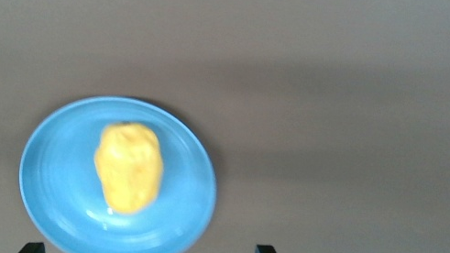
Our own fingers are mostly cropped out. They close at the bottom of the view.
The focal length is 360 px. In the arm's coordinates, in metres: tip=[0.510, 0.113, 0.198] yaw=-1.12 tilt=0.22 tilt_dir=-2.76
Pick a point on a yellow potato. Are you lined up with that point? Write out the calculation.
Yellow potato: pixel (129, 162)
Spot straight below the gripper: (166, 120)
Offset right in the picture ≈ -0.032 m
Offset up in the picture ≈ -0.025 m
Picture right, in the arm's axes = (cos(yaw), sin(yaw)) = (cos(-1.12), sin(-1.12)) = (0.436, -0.900)
Picture up, in the arm's axes = (-sin(yaw), cos(yaw)) = (0.900, 0.436)
Move = offset right × picture right + offset up × picture up = -0.032 × (0.436, -0.900) + (-0.025) × (0.900, 0.436) = (-0.036, 0.018) m
Goal = tip + move = (0.510, 0.113) + (-0.036, 0.018) = (0.474, 0.131) m
Length of the move = √((-0.036)² + 0.018²) = 0.040 m
Lined up (within 0.02 m)? 0.040 ≥ 0.02, so no
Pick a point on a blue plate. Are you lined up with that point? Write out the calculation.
Blue plate: pixel (63, 200)
Spot straight below the gripper: (166, 120)
Offset right in the picture ≈ -0.114 m
Offset up in the picture ≈ -0.094 m
Picture right, in the arm's axes = (cos(yaw), sin(yaw)) = (cos(-1.12), sin(-1.12)) = (0.436, -0.900)
Picture up, in the arm's axes = (-sin(yaw), cos(yaw)) = (0.900, 0.436)
Move = offset right × picture right + offset up × picture up = -0.114 × (0.436, -0.900) + (-0.094) × (0.900, 0.436) = (-0.134, 0.062) m
Goal = tip + move = (0.510, 0.113) + (-0.134, 0.062) = (0.376, 0.175) m
Length of the move = √((-0.134)² + 0.062²) = 0.148 m
Lined up (within 0.02 m)? 0.148 ≥ 0.02, so no
